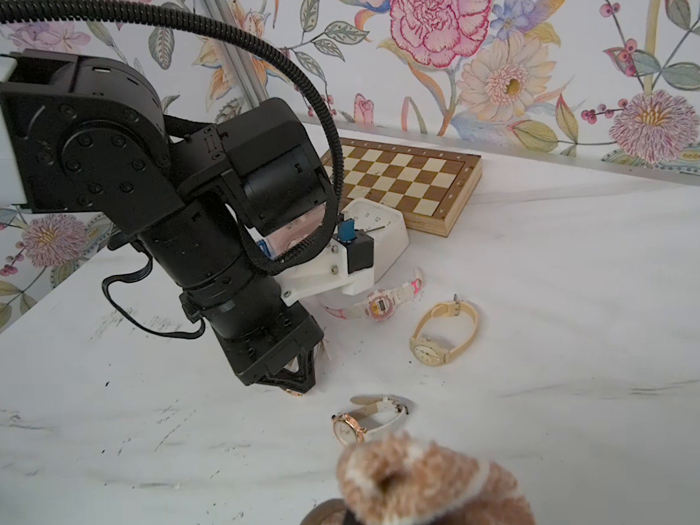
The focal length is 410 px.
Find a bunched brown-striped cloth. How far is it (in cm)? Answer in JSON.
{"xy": [441, 479], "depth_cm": 7.5}
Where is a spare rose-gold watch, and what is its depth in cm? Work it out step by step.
Pixel: (366, 422)
Endpoints: (334, 434), (395, 399)
Apparent size = √((395 - 334)² + (434 - 399)²) = 70 px
Physical size ≈ 6.3 cm
Depth = focal length × physical size / apparent size = 410 × 6.3 / 70 = 36.9 cm
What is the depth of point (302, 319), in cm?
30.3
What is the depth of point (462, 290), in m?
0.443
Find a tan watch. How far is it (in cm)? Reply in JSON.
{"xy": [441, 327], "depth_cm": 41.9}
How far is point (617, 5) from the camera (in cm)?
44.1
